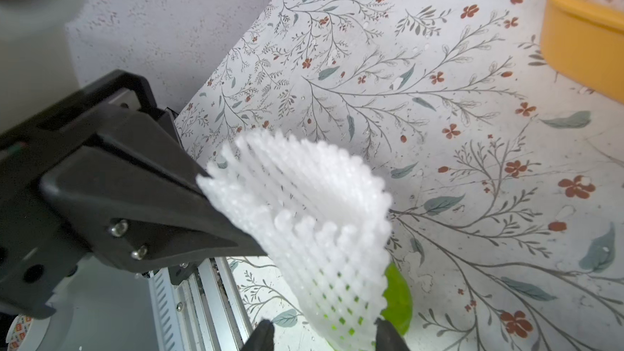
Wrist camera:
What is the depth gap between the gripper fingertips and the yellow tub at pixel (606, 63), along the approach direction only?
That'd be 4.4in.
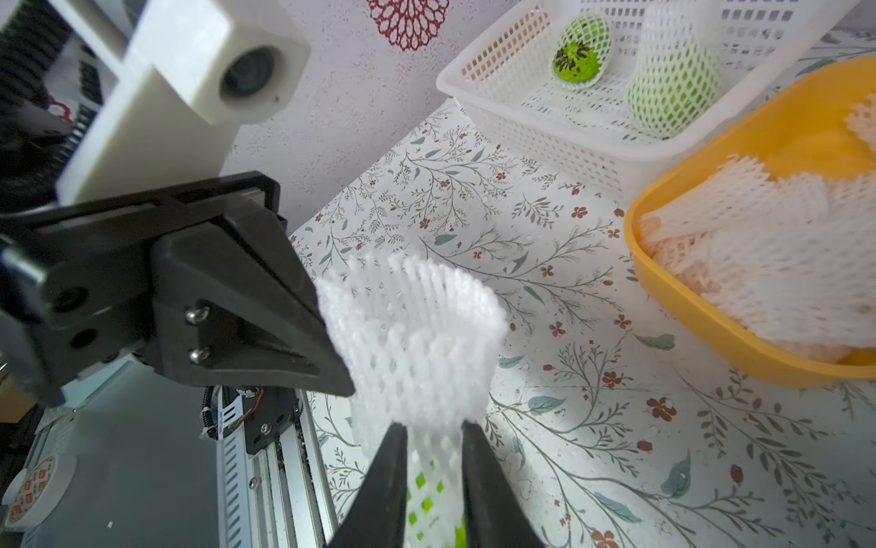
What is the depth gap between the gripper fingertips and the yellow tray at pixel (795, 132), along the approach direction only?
That'd be 9.2in.
